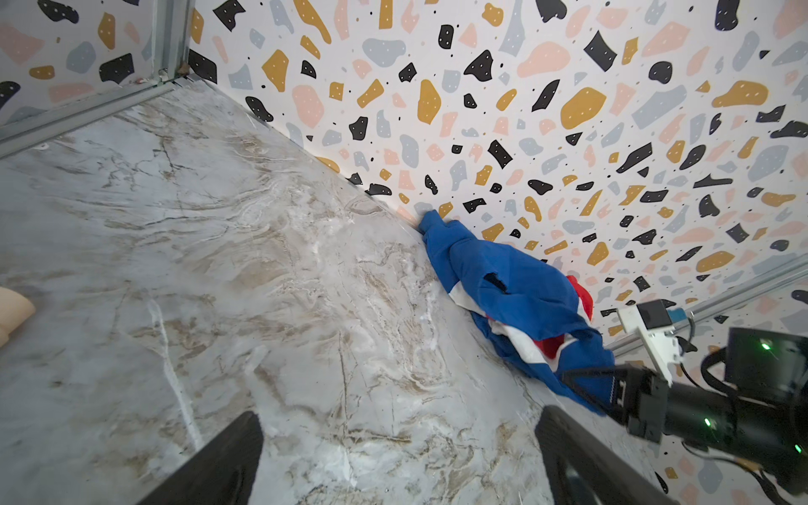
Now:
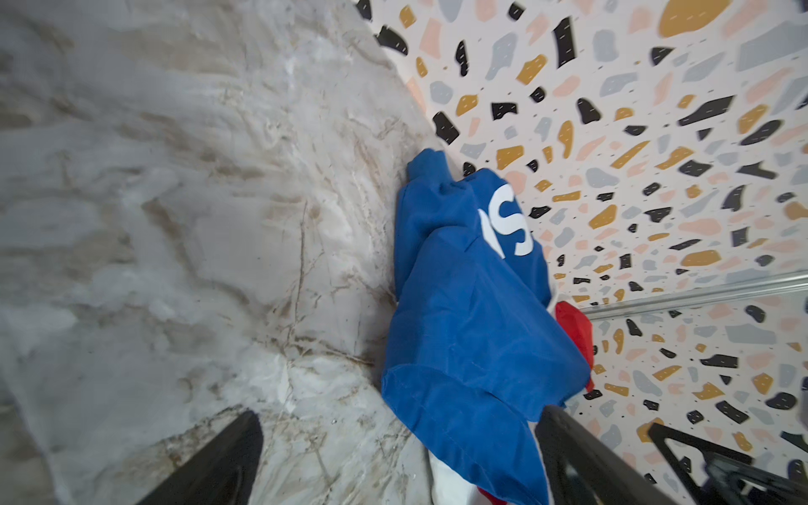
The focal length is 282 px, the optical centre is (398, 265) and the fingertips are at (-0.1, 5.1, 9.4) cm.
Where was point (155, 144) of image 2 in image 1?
[254, 333]
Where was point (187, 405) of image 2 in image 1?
[292, 488]
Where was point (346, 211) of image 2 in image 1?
[368, 328]
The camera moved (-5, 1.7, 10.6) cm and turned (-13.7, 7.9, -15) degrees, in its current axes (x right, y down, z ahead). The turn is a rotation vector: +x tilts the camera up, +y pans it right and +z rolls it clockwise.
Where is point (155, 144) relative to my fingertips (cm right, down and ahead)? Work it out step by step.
Match in image 1: (254, 333)
Lens distortion: small, but non-square pixels can throw off triangulation
Depth by eye ≈ 15.5 cm
Right of the camera ≈ -13.4 cm
Down from the camera ≈ -6.3 cm
Offset = (right, down, depth) − fingertips = (-13.4, -6.3, 15.5) − (-0.1, 5.1, 9.4) = (-13.3, -11.4, 6.1) cm
Between the fingers? no
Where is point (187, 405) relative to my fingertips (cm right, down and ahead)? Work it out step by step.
Match in image 1: (292, 488)
Lens distortion: small, but non-square pixels can throw off triangulation
Depth by eye ≈ 14.0 cm
Right of the camera ≈ -10.5 cm
Down from the camera ≈ 6.5 cm
Offset = (right, down, depth) − fingertips = (-10.5, 6.5, 14.0) − (-0.1, 5.1, 9.4) = (-10.4, 1.4, 4.6) cm
Between the fingers? no
